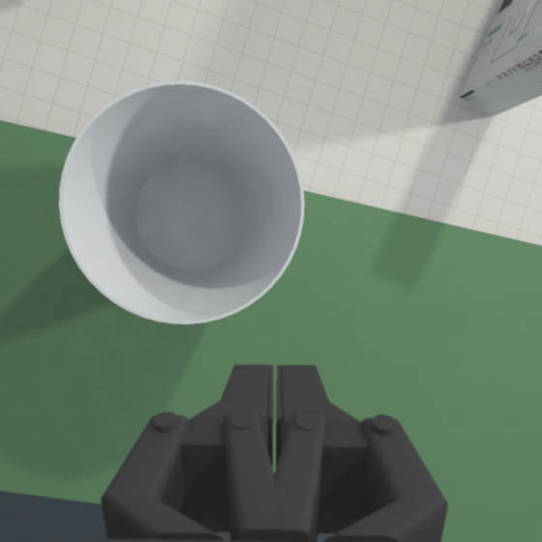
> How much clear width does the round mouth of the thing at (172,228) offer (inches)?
3.7 inches.
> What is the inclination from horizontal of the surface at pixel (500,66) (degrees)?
90 deg.
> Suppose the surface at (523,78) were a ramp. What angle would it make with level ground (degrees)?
90 deg.
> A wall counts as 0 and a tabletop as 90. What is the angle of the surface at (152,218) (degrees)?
90 deg.
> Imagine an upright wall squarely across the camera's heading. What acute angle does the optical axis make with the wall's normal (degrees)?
82 deg.
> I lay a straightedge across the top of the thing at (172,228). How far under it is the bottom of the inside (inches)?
3.5 inches.
